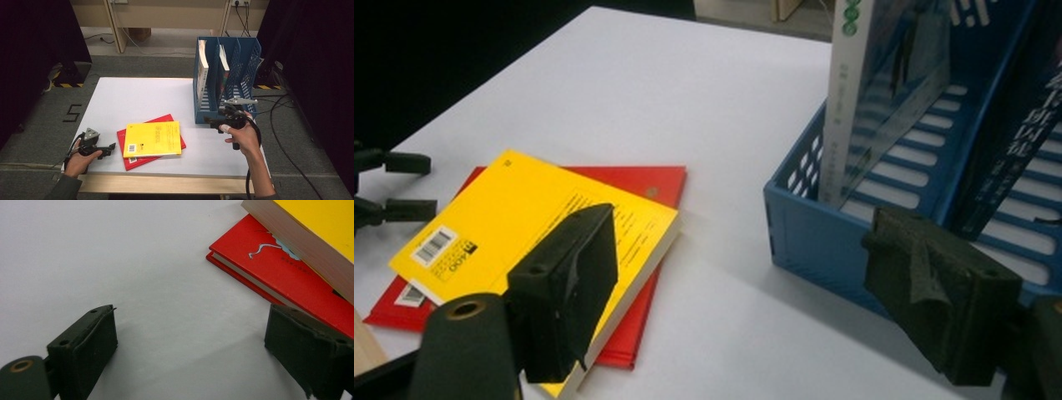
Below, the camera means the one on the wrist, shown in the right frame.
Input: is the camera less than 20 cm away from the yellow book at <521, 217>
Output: no
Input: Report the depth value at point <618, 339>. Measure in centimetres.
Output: 24.7 cm
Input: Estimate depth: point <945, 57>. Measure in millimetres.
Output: 317 mm
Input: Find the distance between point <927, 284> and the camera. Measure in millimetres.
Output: 74 mm
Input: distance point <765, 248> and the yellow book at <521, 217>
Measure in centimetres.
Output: 20.6 cm
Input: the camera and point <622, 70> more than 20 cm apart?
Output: yes
